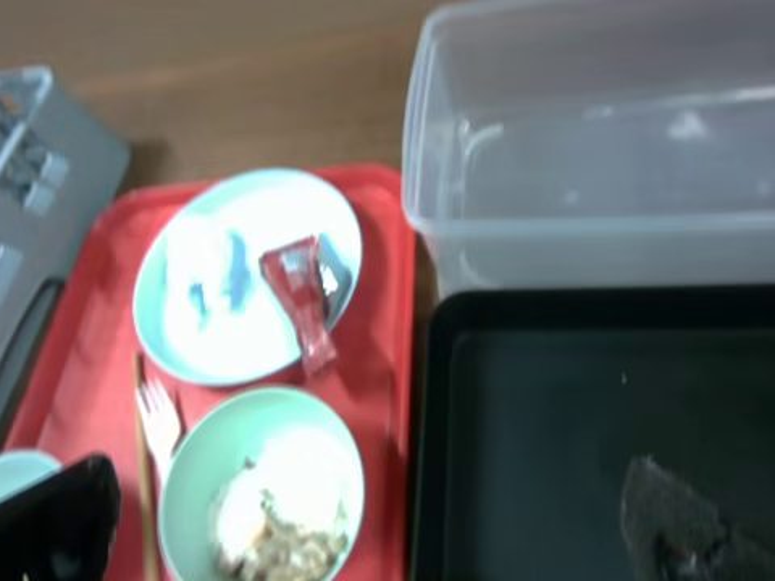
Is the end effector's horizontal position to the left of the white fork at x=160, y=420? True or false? False
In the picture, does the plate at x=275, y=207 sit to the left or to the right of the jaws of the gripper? Left
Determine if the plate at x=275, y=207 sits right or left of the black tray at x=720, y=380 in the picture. Left
